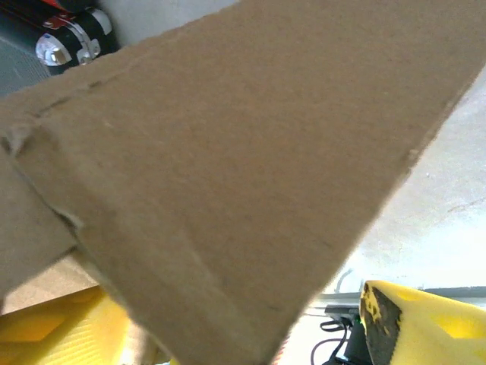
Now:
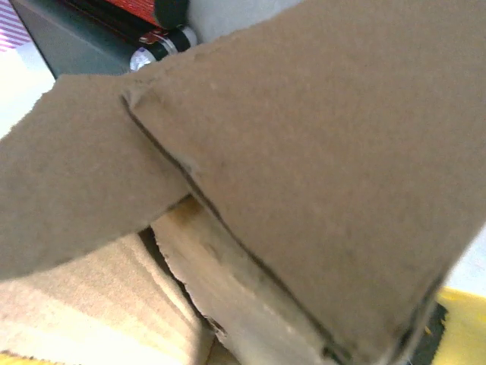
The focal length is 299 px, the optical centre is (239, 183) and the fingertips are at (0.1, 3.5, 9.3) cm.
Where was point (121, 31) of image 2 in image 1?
[22, 15]
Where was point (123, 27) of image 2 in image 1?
[23, 11]
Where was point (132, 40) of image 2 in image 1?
[35, 25]
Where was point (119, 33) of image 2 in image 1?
[19, 17]
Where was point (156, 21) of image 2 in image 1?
[59, 5]
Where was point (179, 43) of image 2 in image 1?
[90, 28]
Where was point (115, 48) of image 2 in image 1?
[16, 34]
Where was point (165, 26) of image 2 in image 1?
[71, 10]
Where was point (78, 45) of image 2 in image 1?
out of view
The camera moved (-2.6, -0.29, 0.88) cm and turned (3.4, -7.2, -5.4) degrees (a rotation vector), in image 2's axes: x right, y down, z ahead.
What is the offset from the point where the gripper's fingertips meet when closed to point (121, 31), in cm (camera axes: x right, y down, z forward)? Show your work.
Same point in image 1: (22, 15)
Lens distortion: small
Corrected for the turn = (22, 15) rotated by (-3.4, 7.2, 5.4) degrees = (94, 33)
Disparity in x = 94 - 121 = -27 px
Pixels from centre = 94 - 239 = -145 px
Depth = (focal length * move right - pixels from centre * move ahead) / disparity = (299 * (-2.6) - (-145) * 0.88) / (-27) = (-777.4 - (-127.6)) / (-27) = -649.8 / (-27) = 24.1 cm
Right of the camera = (x - centre x) * depth / focal length = (121 - 239) * 24.1 / 299 = -9.5 cm
Down from the camera = (y - centre y) * depth / focal length = (31 - 183) * 24.1 / 299 = -12.3 cm
Offset = (right, down, depth) - fingertips = (-9.5, -12.3, 24.1) - (0.1, 3.5, 9.3) = (-9.6, -15.8, 14.8) cm
Between the fingers? no
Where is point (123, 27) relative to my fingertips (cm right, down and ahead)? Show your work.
Same point in image 1: (23, 11)
Lens distortion: small
Corrected for the turn = (23, 11) rotated by (-3.4, 7.2, 5.4) degrees = (95, 29)
Disparity in x = 95 - 123 = -28 px
Pixels from centre = 95 - 239 = -144 px
Depth = (focal length * move right - pixels from centre * move ahead) / disparity = (299 * (-2.6) - (-144) * 0.88) / (-28) = (-777.4 - (-126.72)) / (-28) = -650.68 / (-28) = 23.2 cm
Right of the camera = (x - centre x) * depth / focal length = (123 - 239) * 23.2 / 299 = -9.0 cm
Down from the camera = (y - centre y) * depth / focal length = (27 - 183) * 23.2 / 299 = -12.1 cm
Offset = (right, down, depth) - fingertips = (-9.0, -12.1, 23.2) - (0.1, 3.5, 9.3) = (-9.1, -15.6, 13.9) cm
Between the fingers? no
